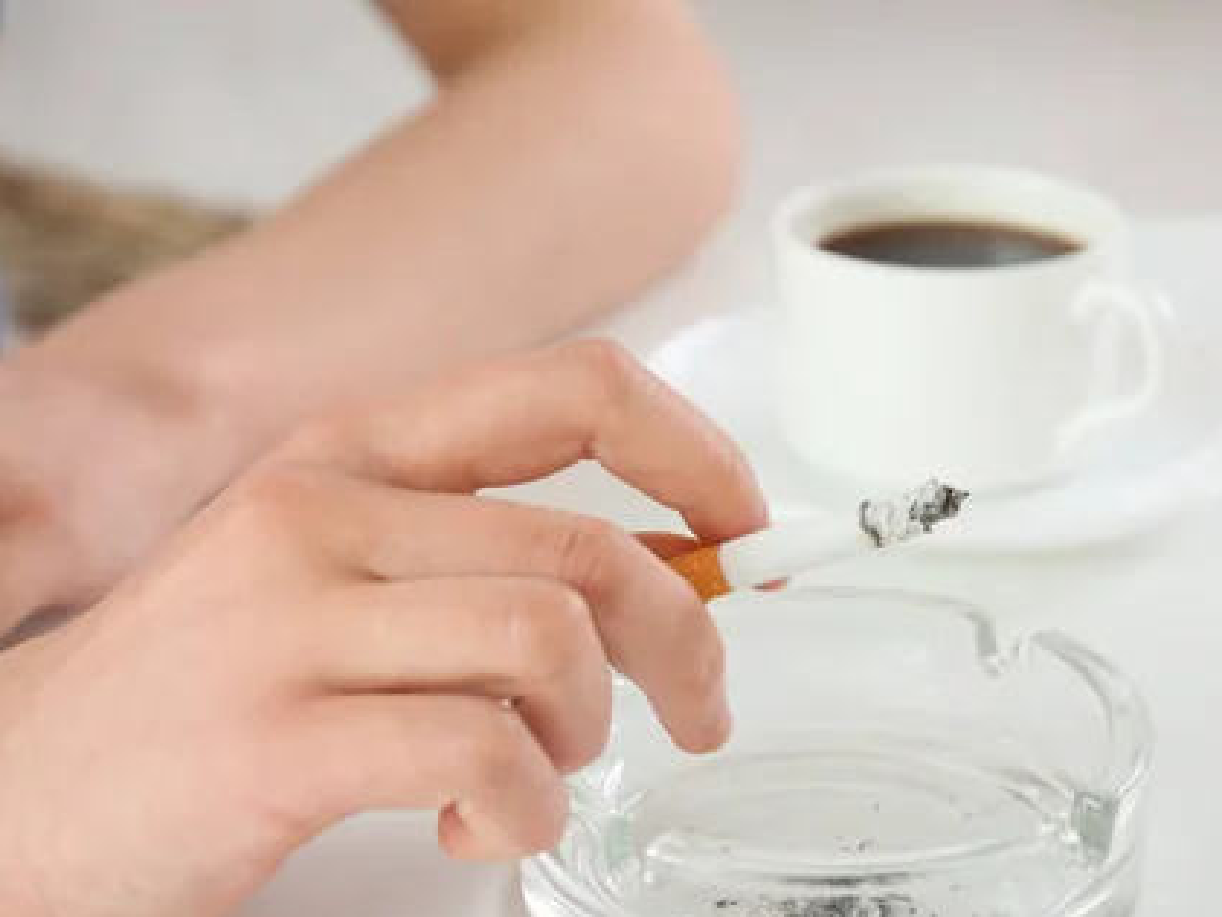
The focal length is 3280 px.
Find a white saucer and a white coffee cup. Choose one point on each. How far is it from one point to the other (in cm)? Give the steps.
White saucer: at (1037, 517), depth ≈ 70.0 cm
White coffee cup: at (959, 332), depth ≈ 71.1 cm
Gap in the image plane ≈ 4.4 cm
Depth gap = 71.1 - 70.0 = 1.1 cm
Distance = √(gap in the image plane² + depth gap²) = √(4.4² + 1.1²) = 4.5 cm
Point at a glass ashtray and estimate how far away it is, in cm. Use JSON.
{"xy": [860, 819], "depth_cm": 59.9}
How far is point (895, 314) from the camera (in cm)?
71.4
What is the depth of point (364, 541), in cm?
55.3
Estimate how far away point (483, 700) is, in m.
0.539
